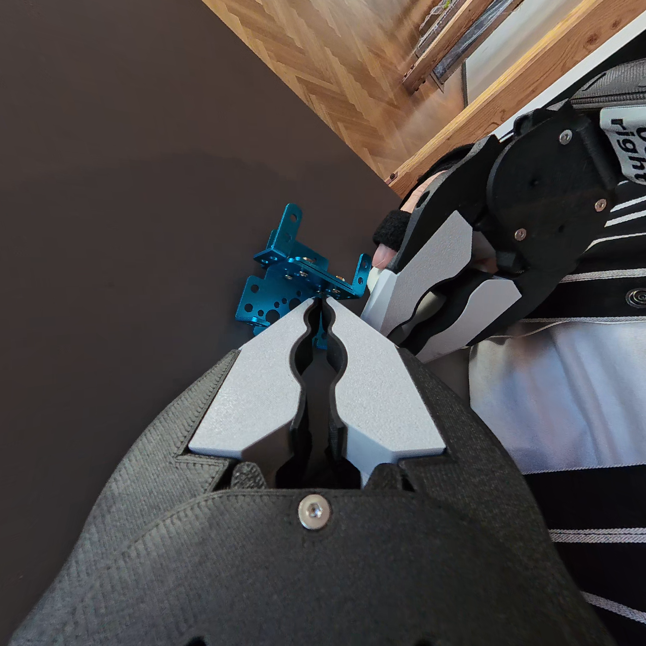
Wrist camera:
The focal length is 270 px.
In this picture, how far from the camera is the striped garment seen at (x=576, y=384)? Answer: 191 mm
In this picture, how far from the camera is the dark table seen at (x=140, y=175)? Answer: 130 mm
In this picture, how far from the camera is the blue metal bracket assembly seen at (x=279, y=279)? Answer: 142 mm
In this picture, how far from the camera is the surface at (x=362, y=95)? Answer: 2652 mm
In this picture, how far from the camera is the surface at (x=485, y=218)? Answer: 134 mm
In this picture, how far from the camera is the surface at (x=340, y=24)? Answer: 2827 mm
